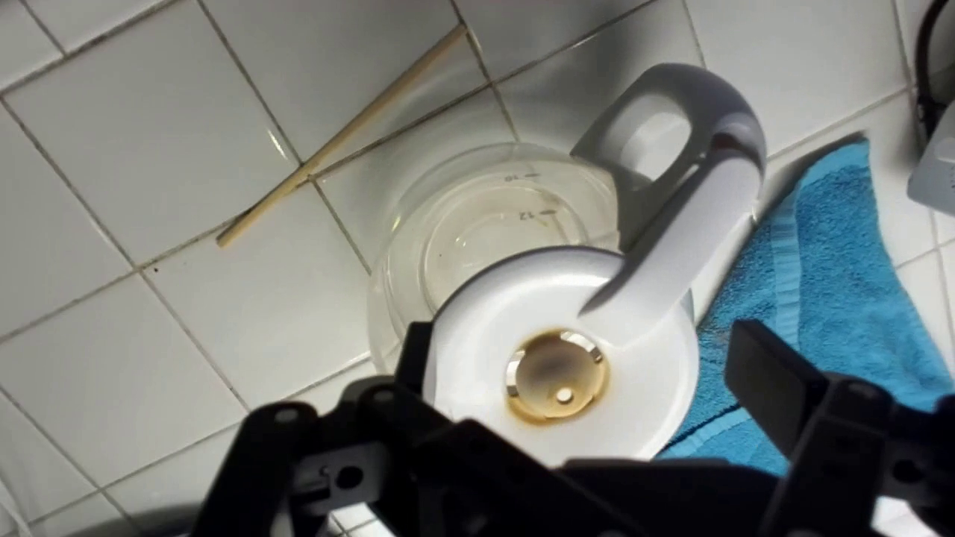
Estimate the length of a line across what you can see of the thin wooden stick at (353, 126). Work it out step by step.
Real size ~ 17.8 cm
Edge pixels: (219, 245), (465, 28)
Size in the image = sqrt((465 - 219)**2 + (245 - 28)**2) = 328 px
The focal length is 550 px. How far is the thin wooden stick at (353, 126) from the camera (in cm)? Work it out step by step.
Depth = focal length * real size / size in the image = 550 * 17.8 / 328 = 29.8 cm
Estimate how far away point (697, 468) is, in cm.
9.6
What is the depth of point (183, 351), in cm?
32.8
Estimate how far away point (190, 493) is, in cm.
36.2
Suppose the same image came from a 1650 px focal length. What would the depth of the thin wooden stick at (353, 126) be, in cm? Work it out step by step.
Depth = focal length * real size / size in the image = 1650 * 17.8 / 328 = 89.5 cm
